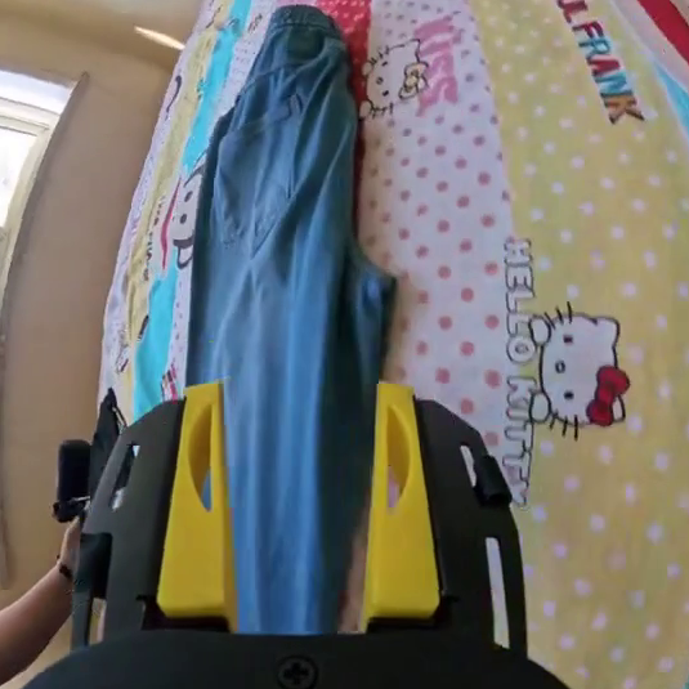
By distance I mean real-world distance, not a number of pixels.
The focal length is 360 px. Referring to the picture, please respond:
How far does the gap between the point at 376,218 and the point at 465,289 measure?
9.0 cm

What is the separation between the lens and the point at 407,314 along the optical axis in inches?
8.90

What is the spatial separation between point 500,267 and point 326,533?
0.193m

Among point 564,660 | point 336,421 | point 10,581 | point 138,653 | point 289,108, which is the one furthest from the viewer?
point 10,581

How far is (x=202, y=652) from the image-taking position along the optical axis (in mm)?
38

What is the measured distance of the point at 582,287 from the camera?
0.165 m

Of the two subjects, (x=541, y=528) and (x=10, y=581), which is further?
(x=10, y=581)

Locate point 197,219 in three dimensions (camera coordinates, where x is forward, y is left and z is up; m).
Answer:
(0.459, 0.195, 0.177)

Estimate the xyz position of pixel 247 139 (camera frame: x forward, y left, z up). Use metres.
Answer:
(0.363, 0.099, 0.231)

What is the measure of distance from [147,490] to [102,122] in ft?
5.082

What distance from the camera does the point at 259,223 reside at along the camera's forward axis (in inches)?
13.16

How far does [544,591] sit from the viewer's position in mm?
139

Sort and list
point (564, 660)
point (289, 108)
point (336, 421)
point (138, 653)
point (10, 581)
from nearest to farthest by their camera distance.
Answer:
point (138, 653)
point (564, 660)
point (336, 421)
point (289, 108)
point (10, 581)

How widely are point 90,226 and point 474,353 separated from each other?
4.346 ft

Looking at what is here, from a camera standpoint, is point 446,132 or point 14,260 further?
point 14,260

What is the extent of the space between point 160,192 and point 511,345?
2.327 feet

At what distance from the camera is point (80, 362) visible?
102.1 centimetres

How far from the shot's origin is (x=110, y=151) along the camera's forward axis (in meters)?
1.060

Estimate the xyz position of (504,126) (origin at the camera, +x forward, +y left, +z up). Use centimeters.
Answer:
(20.7, -10.7, 14.3)

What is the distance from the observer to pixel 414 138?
25.1cm

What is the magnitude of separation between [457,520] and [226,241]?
38.0 centimetres

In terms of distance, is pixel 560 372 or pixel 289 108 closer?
pixel 560 372

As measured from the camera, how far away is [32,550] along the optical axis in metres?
0.832
